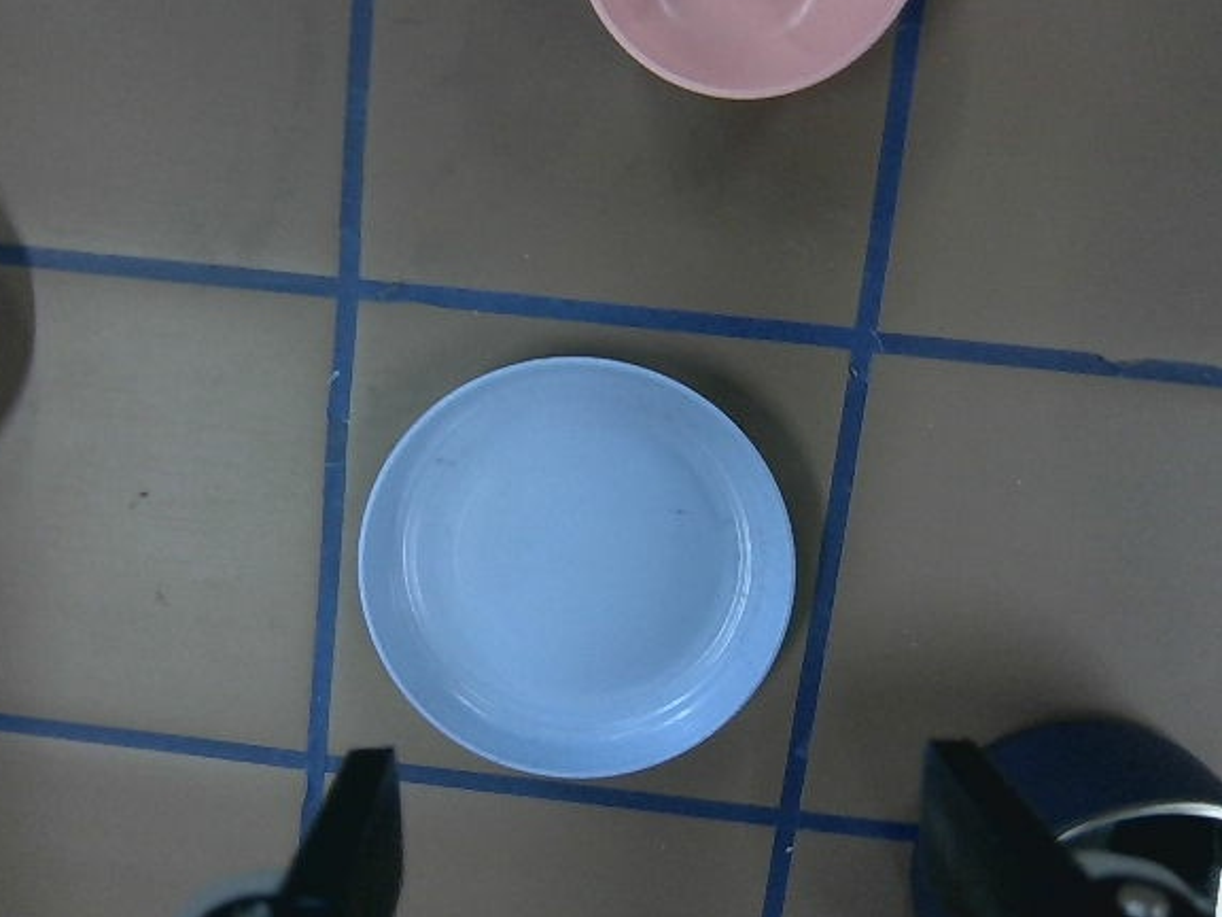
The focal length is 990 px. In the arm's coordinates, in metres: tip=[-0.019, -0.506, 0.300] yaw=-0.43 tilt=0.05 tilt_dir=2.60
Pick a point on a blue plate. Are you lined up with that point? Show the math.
Blue plate: pixel (575, 563)
Where the gripper would land: (644, 477)
Error right in the image ≈ -0.033 m
Error up in the image ≈ -0.043 m
Image right, in the arm's axes = (cos(yaw), sin(yaw)) = (cos(-0.43), sin(-0.43)) = (0.909, -0.417)
Image up, in the arm's axes = (-sin(yaw), cos(yaw)) = (0.417, 0.909)
Move = error right * image right + error up * image up = -0.033 * (0.909, -0.417) + (-0.043) * (0.417, 0.909) = (-0.048, -0.025) m
New position = tip + move = (-0.019, -0.506) + (-0.048, -0.025) = (-0.067, -0.531) m
Length of the move = sqrt((-0.048)^2 + (-0.025)^2) = 0.054 m
Lined up (within 0.02 m)? 0.054 >= 0.02, so no
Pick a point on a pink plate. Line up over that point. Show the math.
Pink plate: pixel (737, 5)
Where the gripper would land: (644, 477)
Error right in the image ≈ 0.043 m
Error up in the image ≈ 0.207 m
Image right, in the arm's axes = (cos(yaw), sin(yaw)) = (cos(-0.43), sin(-0.43)) = (0.909, -0.417)
Image up, in the arm's axes = (-sin(yaw), cos(yaw)) = (0.417, 0.909)
Move = error right * image right + error up * image up = 0.043 * (0.909, -0.417) + 0.207 * (0.417, 0.909) = (0.125, 0.170) m
New position = tip + move = (-0.019, -0.506) + (0.125, 0.170) = (0.106, -0.336) m
Length of the move = sqrt(0.125^2 + 0.170^2) = 0.211 m
Already lined up (within 0.02 m)? 0.211 >= 0.02, so no
